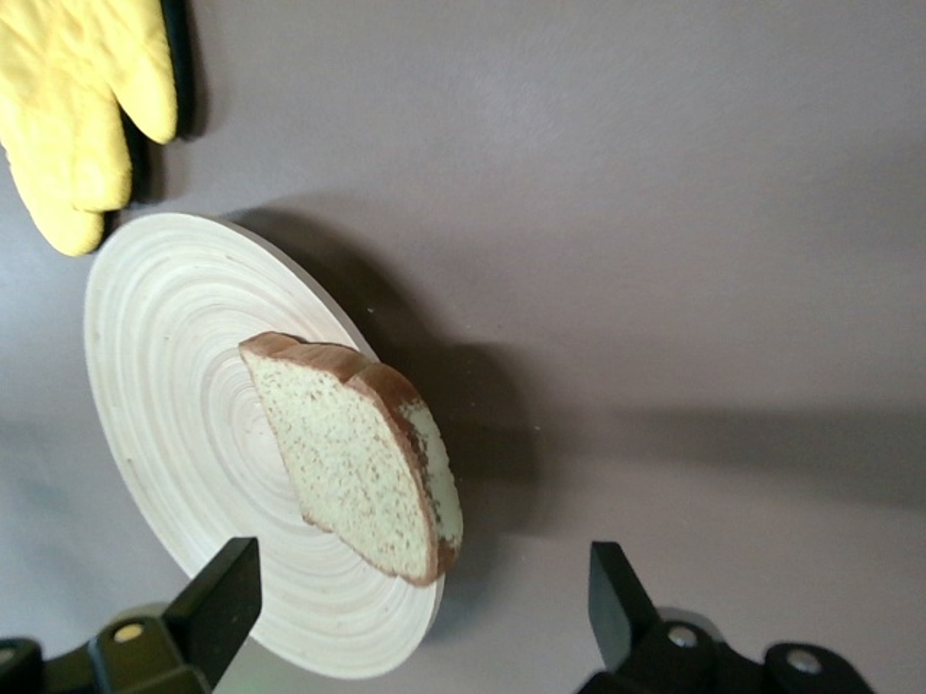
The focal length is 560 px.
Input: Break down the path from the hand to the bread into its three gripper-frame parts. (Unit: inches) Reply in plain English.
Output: Move the gripper 1.5 inches left, 0.0 inches up and 3.2 inches forward.
